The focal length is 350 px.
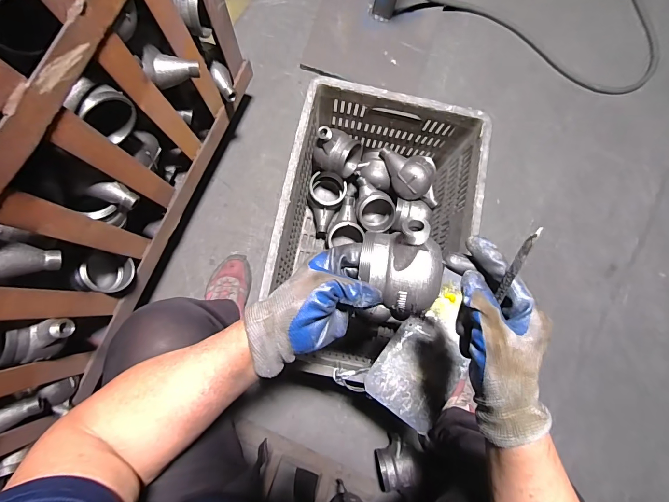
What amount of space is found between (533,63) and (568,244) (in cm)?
47.3

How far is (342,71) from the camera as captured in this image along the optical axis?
2.870ft

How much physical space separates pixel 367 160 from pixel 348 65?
0.278m

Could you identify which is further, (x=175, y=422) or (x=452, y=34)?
(x=452, y=34)

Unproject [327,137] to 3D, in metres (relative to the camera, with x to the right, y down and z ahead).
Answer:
(-0.013, -0.215, 0.671)

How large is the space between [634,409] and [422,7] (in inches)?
42.77

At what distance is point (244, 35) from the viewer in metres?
0.885

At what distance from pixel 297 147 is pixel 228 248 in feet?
1.107

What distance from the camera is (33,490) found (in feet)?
0.728

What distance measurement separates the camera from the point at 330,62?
877 mm

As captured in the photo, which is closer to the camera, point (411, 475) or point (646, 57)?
point (411, 475)

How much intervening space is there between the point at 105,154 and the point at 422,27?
829 mm

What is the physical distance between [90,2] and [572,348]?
3.397ft

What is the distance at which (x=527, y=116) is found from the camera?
898 mm

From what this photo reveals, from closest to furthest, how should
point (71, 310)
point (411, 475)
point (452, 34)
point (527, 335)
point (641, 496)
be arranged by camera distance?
point (527, 335), point (71, 310), point (411, 475), point (641, 496), point (452, 34)

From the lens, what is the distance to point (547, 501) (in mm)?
287

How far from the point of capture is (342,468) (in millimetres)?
722

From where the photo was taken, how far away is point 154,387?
308mm

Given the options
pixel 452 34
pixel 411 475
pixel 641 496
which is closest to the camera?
pixel 411 475

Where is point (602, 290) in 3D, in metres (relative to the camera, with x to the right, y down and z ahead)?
(0.641, 0.095, 0.844)

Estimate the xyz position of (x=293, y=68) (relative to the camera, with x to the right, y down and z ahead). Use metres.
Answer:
(-0.102, -0.455, 0.882)

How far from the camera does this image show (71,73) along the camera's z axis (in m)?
0.370

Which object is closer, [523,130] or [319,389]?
[319,389]
